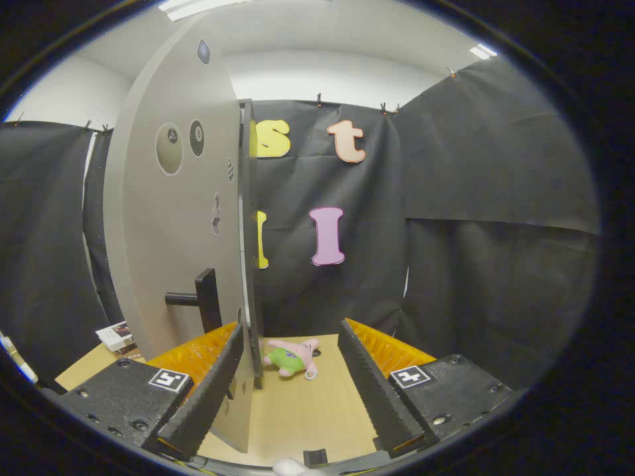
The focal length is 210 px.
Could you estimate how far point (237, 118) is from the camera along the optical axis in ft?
1.25

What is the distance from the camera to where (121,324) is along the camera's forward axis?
0.57m

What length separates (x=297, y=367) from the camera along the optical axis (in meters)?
0.63

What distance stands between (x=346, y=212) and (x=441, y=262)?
539 millimetres

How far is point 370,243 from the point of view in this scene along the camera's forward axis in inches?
42.35

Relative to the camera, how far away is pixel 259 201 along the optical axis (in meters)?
0.98

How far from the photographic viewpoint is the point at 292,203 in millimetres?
1003

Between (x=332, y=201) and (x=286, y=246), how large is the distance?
337mm

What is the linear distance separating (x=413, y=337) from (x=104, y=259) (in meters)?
1.80

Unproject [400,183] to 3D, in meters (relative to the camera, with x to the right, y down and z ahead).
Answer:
(0.455, -0.330, 1.051)

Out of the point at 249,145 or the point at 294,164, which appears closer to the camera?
the point at 249,145

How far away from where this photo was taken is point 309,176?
1001 mm

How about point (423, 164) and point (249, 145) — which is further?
point (423, 164)

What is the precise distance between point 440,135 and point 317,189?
69.1 cm

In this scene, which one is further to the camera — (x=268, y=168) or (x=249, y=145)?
(x=268, y=168)

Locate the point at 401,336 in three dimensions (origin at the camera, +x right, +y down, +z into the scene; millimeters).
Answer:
(512, 643, 1041)

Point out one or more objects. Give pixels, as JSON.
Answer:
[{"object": "wooden table", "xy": [308, 410]}, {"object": "black bar handle", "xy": [203, 297]}, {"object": "grey shoe cabinet door", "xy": [170, 218]}]

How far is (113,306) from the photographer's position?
74.5 centimetres
